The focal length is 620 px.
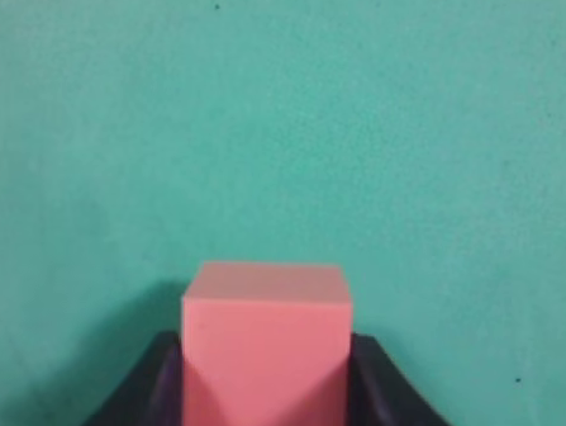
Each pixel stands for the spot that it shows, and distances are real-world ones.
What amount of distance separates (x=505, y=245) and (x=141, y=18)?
0.398 ft

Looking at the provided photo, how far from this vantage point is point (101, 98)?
6.55 inches

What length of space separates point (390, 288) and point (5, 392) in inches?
4.23

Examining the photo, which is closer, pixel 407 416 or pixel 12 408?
pixel 407 416

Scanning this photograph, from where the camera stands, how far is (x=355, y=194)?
177 millimetres

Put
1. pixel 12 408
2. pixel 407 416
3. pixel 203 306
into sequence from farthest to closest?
pixel 12 408
pixel 203 306
pixel 407 416

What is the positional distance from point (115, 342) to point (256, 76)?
8.2cm

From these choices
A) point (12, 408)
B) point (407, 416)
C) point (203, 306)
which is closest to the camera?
point (407, 416)

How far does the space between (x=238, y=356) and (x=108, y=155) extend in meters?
0.076

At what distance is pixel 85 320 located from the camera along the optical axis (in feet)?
0.543

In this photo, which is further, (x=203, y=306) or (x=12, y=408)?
(x=12, y=408)

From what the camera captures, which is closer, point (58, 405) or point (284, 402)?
point (284, 402)

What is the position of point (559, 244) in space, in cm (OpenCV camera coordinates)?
(8.1, 0.9, 18.5)

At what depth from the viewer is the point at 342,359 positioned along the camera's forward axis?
0.117 m

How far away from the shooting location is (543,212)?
185 mm

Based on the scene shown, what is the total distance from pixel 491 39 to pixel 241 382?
12.5 cm

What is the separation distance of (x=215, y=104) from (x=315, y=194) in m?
0.037

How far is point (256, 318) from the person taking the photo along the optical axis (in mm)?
116

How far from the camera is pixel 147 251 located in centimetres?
16.8

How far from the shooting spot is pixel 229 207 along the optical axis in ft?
0.562

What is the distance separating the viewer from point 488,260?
182 millimetres

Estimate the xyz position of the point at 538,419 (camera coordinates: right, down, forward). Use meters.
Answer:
(0.074, 0.060, 0.184)

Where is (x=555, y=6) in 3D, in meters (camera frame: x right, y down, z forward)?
(0.080, -0.060, 0.185)
